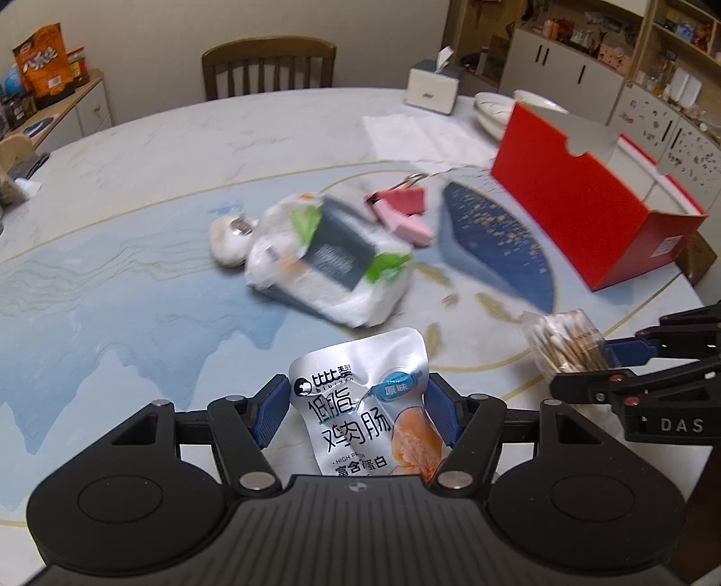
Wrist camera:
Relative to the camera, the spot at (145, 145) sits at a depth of thirty-eight centimetres.
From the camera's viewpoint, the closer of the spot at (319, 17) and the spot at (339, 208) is the spot at (339, 208).
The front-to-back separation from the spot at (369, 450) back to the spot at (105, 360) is five centimetres.
